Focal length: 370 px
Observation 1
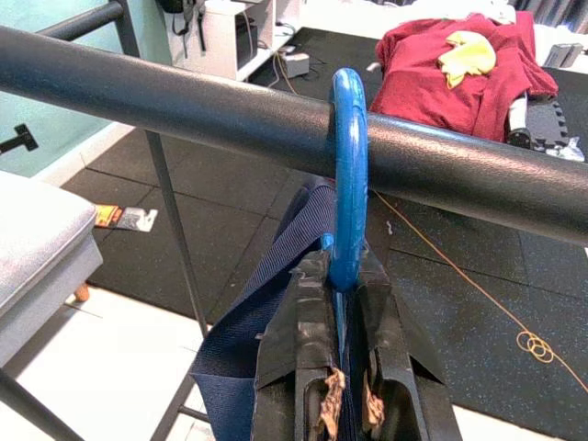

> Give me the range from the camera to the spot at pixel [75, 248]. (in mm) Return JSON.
{"estimate_mm": 858}
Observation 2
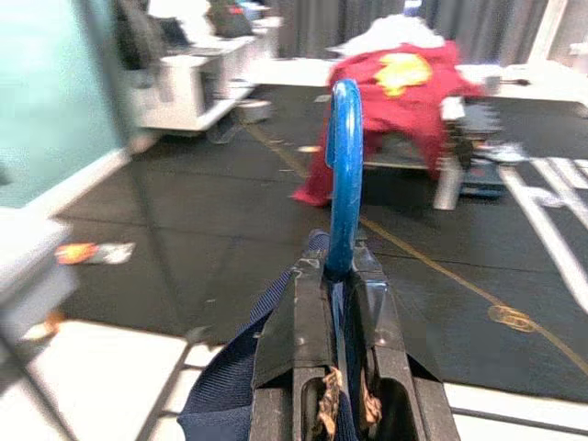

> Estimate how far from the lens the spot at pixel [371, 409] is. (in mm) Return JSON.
{"estimate_mm": 64}
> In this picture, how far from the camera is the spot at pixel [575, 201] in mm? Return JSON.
{"estimate_mm": 1591}
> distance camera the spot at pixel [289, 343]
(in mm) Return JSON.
{"estimate_mm": 65}
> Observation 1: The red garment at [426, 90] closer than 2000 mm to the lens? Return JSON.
{"estimate": true}
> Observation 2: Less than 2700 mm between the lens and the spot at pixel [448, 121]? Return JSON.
{"estimate": true}
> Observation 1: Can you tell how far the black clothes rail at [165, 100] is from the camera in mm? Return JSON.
{"estimate_mm": 112}
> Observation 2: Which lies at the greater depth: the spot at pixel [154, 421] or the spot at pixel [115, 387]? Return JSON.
{"estimate": "spot at pixel [115, 387]"}
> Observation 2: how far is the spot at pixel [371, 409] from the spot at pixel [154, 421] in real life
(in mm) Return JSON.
{"estimate_mm": 806}
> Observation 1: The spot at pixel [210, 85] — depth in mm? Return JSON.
{"estimate_mm": 112}
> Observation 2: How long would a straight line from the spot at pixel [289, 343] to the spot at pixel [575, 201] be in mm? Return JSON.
{"estimate_mm": 1949}
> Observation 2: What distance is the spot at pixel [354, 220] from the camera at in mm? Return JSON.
{"estimate_mm": 79}
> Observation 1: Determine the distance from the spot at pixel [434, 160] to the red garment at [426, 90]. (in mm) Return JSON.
{"estimate_mm": 1171}
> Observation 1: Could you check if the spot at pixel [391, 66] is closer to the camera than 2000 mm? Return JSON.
{"estimate": true}
